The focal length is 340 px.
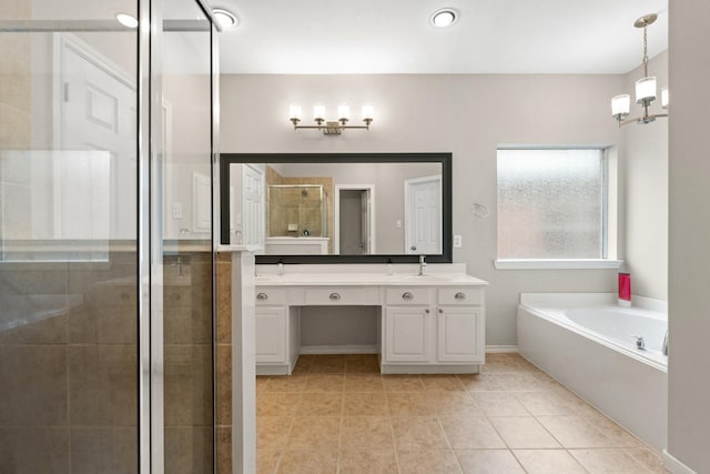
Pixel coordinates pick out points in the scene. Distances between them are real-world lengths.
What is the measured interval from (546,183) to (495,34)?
58.7 inches

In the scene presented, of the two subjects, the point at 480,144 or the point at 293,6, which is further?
the point at 480,144

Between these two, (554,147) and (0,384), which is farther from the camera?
(554,147)

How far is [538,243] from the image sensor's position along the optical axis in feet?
10.8

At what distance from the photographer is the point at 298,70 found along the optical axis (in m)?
3.05

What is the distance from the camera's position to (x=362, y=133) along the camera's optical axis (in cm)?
314

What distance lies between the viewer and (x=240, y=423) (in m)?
1.26

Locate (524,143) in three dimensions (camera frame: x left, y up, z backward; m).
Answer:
(-1.56, 0.86, -3.14)

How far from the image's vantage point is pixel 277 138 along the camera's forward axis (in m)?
3.14

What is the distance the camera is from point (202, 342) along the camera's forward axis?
1188mm

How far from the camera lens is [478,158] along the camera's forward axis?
10.3 ft

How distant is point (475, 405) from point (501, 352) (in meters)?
1.10

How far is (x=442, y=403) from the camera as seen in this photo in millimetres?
2230

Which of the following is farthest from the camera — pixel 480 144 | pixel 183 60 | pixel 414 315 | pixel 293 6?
pixel 480 144

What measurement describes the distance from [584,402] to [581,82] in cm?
270

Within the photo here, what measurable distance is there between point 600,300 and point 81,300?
375 cm

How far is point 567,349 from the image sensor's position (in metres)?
2.45

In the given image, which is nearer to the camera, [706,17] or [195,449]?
[706,17]

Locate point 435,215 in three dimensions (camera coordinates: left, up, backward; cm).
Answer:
(-74, 19, -313)

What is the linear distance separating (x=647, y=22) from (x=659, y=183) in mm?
1238

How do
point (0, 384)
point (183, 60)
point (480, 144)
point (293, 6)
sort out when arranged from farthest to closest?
point (480, 144) → point (293, 6) → point (183, 60) → point (0, 384)

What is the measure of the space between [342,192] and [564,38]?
2080mm

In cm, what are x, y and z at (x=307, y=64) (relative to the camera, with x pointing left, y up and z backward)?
(41, 149, -296)
